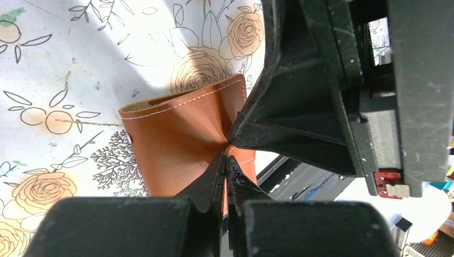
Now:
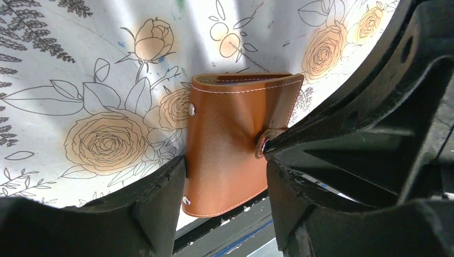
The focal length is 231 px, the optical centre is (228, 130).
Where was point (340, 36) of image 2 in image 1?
[210, 57]
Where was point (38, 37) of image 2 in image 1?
out of view
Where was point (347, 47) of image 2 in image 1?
[232, 63]
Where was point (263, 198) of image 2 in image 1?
hidden
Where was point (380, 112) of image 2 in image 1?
moved
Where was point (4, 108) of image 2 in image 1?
out of view
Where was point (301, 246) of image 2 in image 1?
on the gripper
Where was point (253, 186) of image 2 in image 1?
hidden
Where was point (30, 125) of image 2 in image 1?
out of view
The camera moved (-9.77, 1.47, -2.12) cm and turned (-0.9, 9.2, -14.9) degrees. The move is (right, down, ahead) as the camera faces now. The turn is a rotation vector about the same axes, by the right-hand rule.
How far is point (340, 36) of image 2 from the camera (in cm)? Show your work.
Same point in image 1: (210, 57)
Lens distortion: small
With the camera's turn undone = (210, 57) rotated by (0.9, -9.2, 14.9) degrees = (193, 44)
Disparity in x = 193 - 340 = -147 px
Pixels from centre = 193 - 228 = -35 px
Depth = (focal length × move right - pixels from centre × move ahead) / disparity = (231 × (-9.77) - (-35) × (-2.12)) / (-147) = (-2256.87 - 74.2) / (-147) = -2331.07 / (-147) = 15.9 cm
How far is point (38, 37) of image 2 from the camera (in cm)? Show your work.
Same point in image 1: out of view, so can't triangulate
Depth by eye ≈ 8.0 cm
